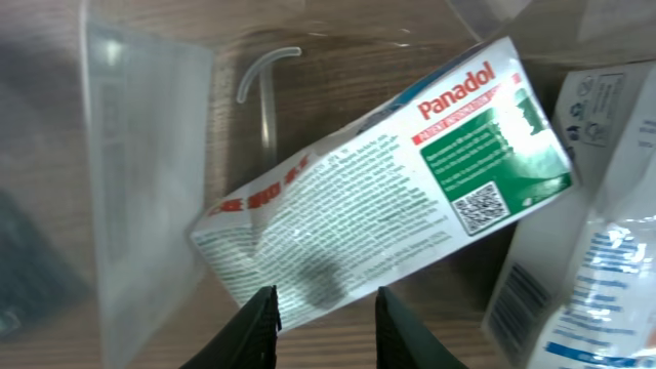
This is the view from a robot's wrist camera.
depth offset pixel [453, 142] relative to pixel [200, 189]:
-0.048 meters.
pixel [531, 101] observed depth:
0.092 meters.
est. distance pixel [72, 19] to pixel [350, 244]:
0.140 meters.
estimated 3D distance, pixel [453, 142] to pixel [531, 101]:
0.023 meters.
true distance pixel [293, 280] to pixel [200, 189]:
0.062 meters.
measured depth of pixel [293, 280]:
0.115 meters.
